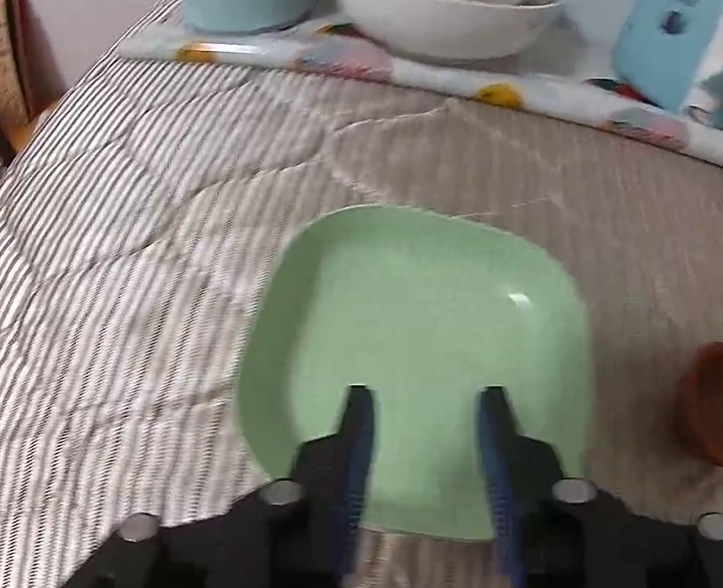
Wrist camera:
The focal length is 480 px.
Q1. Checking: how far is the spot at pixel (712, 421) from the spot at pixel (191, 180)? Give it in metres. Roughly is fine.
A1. 0.34 meters

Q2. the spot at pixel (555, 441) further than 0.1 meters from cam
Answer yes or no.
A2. yes

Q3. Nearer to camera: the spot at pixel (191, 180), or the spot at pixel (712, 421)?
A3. the spot at pixel (712, 421)

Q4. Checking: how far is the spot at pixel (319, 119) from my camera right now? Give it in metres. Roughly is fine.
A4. 0.32 meters

